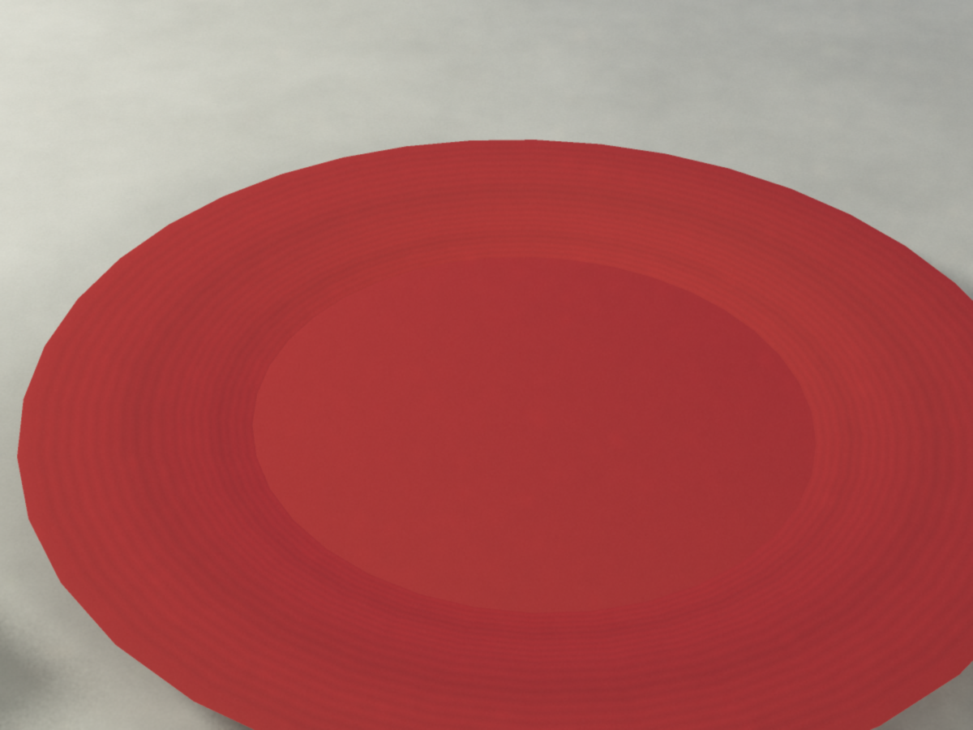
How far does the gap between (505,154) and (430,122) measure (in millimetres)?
63

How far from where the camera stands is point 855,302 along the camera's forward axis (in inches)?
13.15

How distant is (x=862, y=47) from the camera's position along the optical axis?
51.0 centimetres

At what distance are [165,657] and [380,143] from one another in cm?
24.5

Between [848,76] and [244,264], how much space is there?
267mm

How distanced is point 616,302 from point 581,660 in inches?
5.28

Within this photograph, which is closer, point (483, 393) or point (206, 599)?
point (206, 599)

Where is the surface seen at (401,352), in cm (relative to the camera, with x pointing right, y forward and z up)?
(-2.2, 32.6, 0.3)

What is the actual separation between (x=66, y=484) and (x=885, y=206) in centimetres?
27.1

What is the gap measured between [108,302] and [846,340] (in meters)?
0.194

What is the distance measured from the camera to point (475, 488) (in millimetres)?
283

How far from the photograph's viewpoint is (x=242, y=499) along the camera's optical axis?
276 millimetres

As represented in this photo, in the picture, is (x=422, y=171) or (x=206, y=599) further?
(x=422, y=171)

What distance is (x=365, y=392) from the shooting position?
1.022 feet

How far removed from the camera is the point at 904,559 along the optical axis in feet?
0.840

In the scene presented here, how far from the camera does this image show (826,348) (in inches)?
12.75

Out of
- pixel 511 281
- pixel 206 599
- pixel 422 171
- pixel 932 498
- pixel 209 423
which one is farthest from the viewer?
pixel 422 171

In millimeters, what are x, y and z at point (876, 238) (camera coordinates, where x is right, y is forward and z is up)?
(112, 352, 36)

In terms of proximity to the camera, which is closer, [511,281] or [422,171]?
[511,281]

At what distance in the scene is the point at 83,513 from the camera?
0.259 metres

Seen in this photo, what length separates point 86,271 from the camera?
363 mm

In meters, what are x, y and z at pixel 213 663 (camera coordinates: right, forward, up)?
(-0.050, 0.227, -0.055)

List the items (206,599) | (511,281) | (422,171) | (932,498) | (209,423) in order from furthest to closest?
(422,171)
(511,281)
(209,423)
(932,498)
(206,599)
